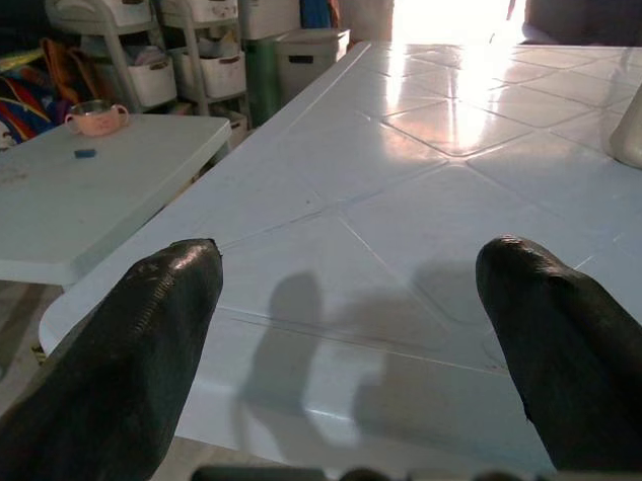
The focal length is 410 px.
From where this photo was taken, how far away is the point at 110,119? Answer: It's about 106 centimetres away.
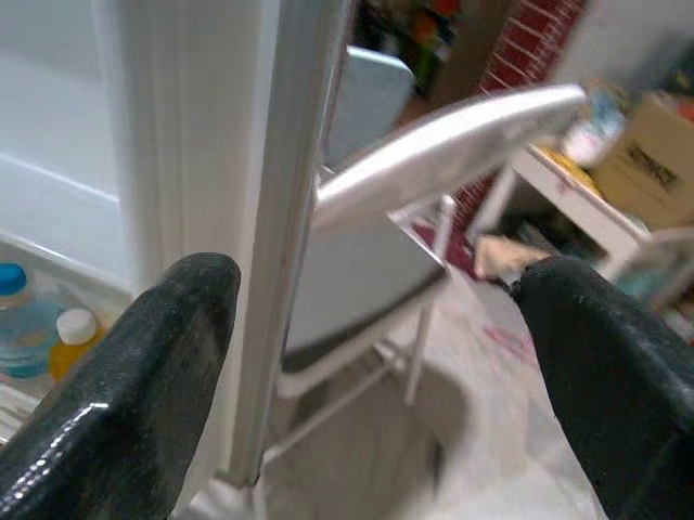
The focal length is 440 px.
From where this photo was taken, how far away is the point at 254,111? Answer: It's about 24 centimetres away.
